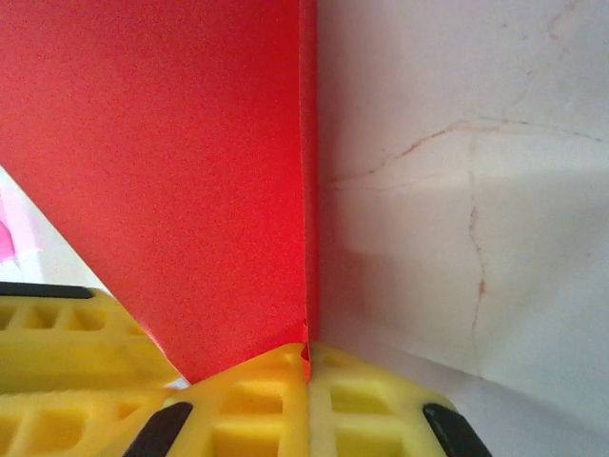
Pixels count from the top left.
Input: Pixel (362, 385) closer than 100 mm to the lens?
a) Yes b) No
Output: a) Yes
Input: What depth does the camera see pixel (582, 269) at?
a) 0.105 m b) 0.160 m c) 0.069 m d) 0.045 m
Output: c) 0.069 m
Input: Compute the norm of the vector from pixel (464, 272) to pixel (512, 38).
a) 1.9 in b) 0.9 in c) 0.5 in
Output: a) 1.9 in
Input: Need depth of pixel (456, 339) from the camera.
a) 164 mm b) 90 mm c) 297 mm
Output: b) 90 mm
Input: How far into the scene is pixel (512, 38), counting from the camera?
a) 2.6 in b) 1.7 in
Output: a) 2.6 in
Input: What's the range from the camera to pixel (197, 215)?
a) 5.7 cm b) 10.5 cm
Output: b) 10.5 cm
